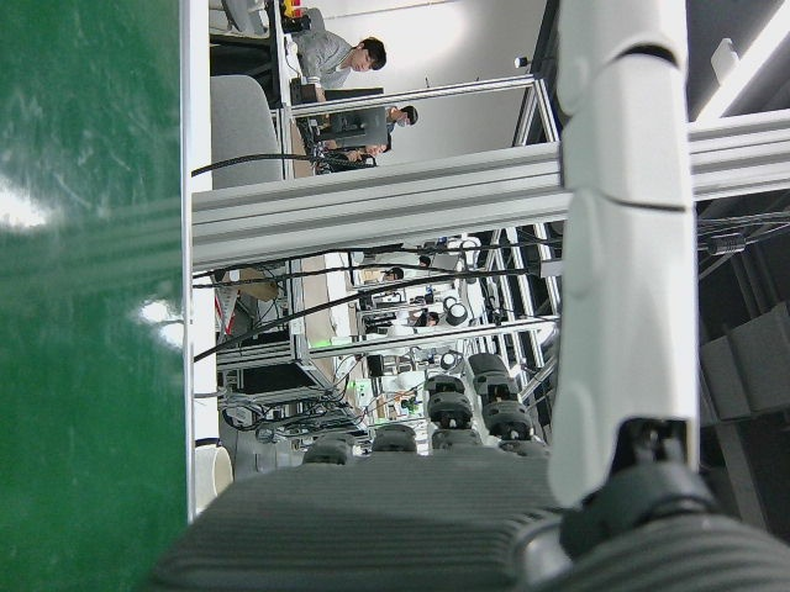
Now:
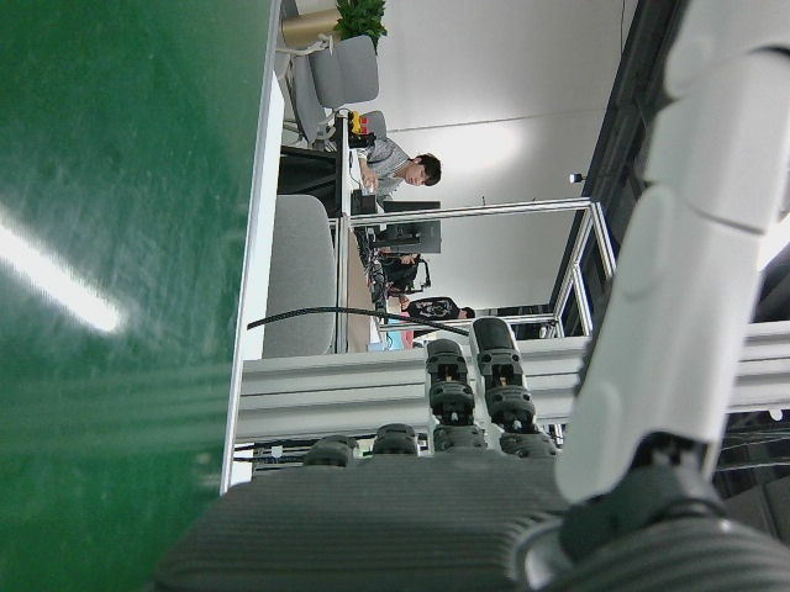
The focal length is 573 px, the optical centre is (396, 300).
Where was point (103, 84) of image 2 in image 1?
out of view
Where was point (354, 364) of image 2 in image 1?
[303, 187]
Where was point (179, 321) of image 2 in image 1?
[127, 93]
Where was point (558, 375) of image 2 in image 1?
[493, 183]
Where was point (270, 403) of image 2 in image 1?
[226, 229]
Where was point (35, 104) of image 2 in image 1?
out of view
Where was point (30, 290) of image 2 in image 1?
out of view
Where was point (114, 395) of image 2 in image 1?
[76, 127]
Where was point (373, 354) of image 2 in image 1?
[320, 177]
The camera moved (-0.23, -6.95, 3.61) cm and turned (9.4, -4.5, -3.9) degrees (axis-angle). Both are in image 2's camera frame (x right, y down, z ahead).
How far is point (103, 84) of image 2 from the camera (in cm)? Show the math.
In image 1: out of view, so can't triangulate
Depth ≈ 20.5 cm
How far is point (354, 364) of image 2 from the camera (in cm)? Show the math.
In image 1: (303, 187)
Lens distortion: small
Corrected for the turn = (303, 187) rotated by (-9.4, 4.5, 3.9) degrees = (355, 279)
Shift in y = 279 − 364 = -85 px
Pixels from centre = 279 − 300 = -21 px
Depth = (focal length × move down − pixels from centre × move ahead) ÷ shift = (573 × (-6.95) − (-21) × 3.61) ÷ (-85) = (-3982.35 − (-75.81)) ÷ (-85) = -3906.54 ÷ (-85) = 46.0 cm
